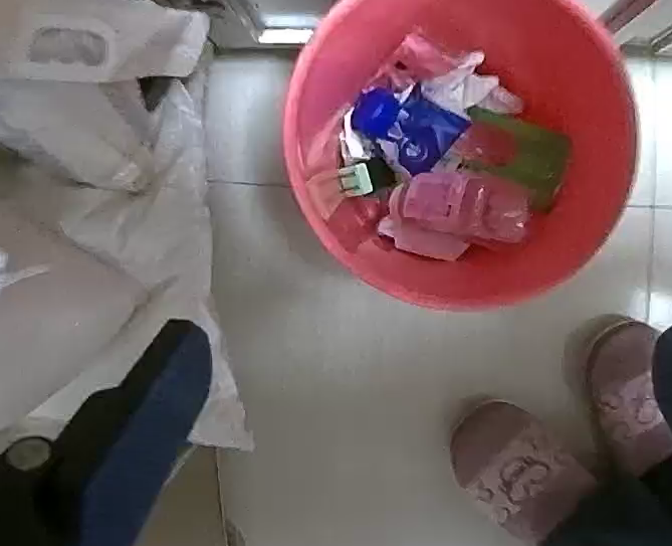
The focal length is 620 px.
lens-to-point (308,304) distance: 56.5 cm
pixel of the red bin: (605,125)
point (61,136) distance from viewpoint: 35.6 cm
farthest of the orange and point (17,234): Orange not visible
